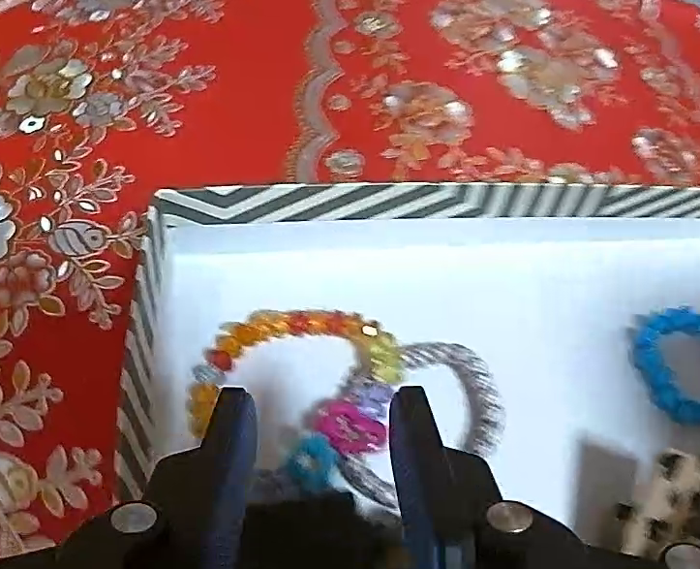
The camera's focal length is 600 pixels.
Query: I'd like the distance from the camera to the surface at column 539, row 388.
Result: 8.3 inches
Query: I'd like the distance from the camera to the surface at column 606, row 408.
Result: 8.2 inches
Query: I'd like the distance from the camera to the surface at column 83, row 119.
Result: 10.4 inches
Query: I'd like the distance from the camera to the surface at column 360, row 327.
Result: 8.4 inches
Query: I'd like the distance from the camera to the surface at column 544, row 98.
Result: 12.4 inches
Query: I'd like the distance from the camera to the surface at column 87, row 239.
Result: 8.9 inches
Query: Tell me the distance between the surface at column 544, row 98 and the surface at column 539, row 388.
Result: 7.2 inches
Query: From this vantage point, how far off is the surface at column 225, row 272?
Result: 8.7 inches
